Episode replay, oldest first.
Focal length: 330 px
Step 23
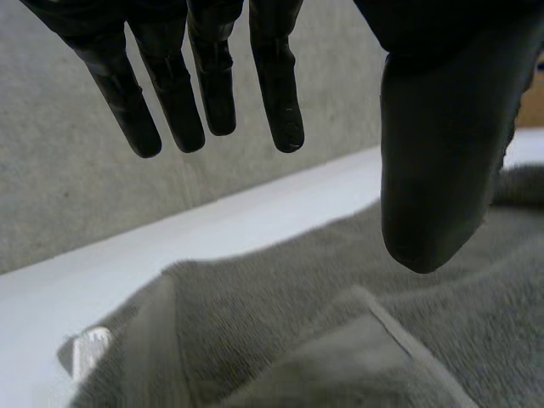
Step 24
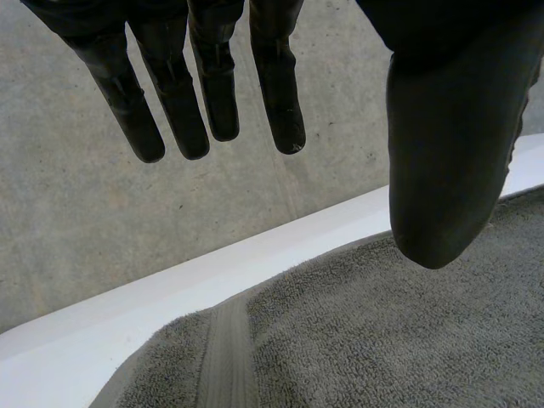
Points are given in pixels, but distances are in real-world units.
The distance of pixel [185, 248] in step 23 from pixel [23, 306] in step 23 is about 8.1 inches.
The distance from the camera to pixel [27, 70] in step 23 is 21.3 inches.
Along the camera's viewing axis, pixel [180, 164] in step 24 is 24.0 inches out.
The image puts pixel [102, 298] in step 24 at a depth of 21.6 inches.
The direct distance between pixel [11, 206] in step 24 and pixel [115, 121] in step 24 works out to 8.4 inches.
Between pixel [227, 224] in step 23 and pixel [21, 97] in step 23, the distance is 15.6 inches.
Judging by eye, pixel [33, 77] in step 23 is 21.5 inches from the camera.
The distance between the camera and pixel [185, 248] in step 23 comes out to 18.7 inches.
